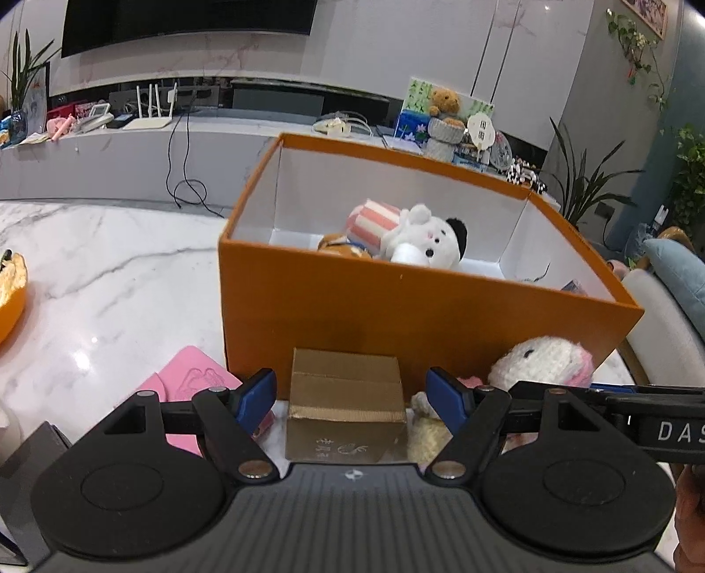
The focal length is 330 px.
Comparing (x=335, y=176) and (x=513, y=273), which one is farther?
(x=513, y=273)

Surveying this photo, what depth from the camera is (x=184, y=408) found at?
0.086 m

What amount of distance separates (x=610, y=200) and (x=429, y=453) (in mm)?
2106

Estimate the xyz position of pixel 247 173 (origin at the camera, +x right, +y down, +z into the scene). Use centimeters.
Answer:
(-38.4, -44.6, 110.6)

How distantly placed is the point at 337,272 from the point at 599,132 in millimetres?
1857

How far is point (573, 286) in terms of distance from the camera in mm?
241

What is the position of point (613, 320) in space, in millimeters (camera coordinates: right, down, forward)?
(185, 18, 179)

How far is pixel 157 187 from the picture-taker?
43.02 inches

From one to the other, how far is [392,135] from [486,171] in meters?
0.434

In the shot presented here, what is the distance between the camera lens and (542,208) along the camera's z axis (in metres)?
0.320

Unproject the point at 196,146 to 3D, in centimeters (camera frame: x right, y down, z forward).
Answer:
(-56.6, -54.0, 101.0)

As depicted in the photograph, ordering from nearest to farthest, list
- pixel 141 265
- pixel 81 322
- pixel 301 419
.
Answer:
pixel 301 419
pixel 81 322
pixel 141 265

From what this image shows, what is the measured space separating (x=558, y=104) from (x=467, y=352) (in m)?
1.609

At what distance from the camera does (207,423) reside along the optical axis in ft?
0.250

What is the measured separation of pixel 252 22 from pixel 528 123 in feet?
4.093

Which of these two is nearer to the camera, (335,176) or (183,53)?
(335,176)

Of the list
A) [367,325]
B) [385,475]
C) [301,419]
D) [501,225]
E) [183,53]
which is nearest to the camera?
[385,475]

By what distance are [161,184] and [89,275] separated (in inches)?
41.64

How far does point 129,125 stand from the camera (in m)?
0.961

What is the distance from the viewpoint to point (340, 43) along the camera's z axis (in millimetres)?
1010

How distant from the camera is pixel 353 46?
3.346ft

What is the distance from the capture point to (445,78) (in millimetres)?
1110

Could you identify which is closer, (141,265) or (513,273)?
(141,265)
